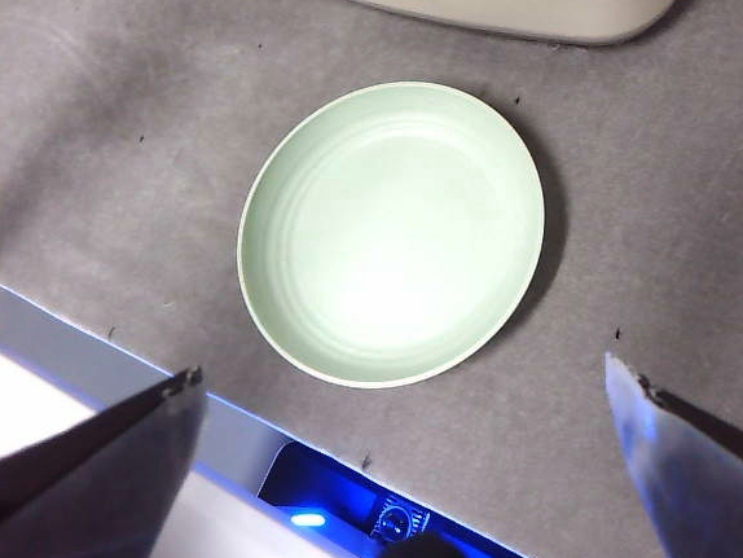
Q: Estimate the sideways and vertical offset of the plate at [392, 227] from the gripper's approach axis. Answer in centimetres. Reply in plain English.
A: It's 1.2cm left and 3.9cm down.
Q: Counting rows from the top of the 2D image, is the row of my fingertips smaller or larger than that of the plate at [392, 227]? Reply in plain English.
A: The row number is larger for the fingertips.
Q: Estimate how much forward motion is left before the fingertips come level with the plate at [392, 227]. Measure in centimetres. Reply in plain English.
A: 24.8cm more.
